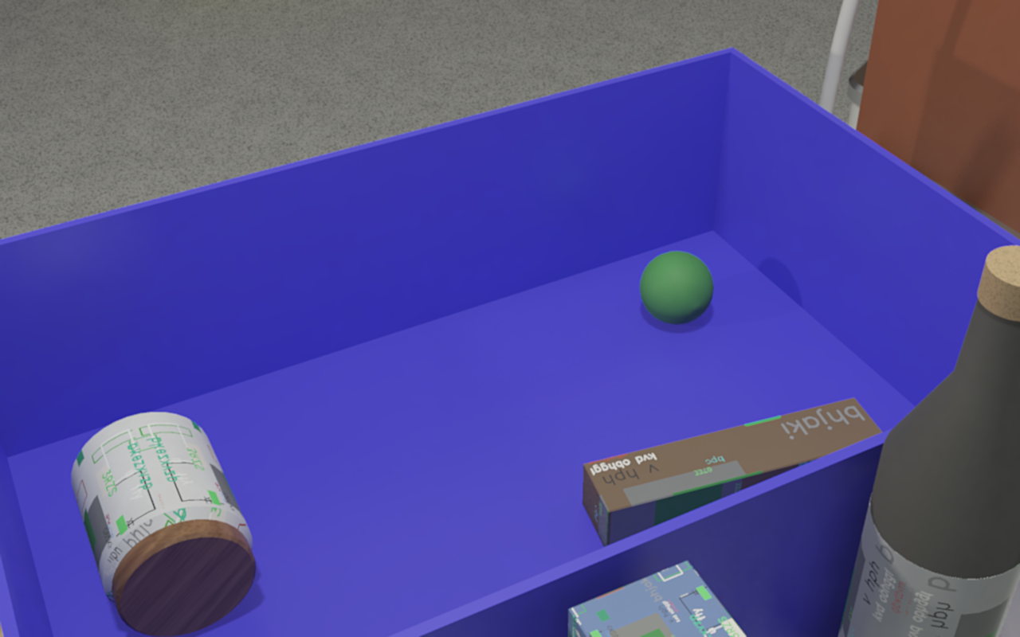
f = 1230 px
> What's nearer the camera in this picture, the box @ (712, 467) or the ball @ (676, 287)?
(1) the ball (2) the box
(2) the box
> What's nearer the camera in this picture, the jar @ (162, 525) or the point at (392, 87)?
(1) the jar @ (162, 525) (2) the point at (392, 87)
(1) the jar @ (162, 525)
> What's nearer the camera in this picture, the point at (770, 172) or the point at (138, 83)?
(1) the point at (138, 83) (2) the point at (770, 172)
(2) the point at (770, 172)
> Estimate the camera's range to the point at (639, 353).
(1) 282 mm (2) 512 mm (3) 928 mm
(3) 928 mm
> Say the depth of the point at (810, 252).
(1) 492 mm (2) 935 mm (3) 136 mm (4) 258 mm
(2) 935 mm
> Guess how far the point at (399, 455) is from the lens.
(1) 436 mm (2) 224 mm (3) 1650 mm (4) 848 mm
(4) 848 mm
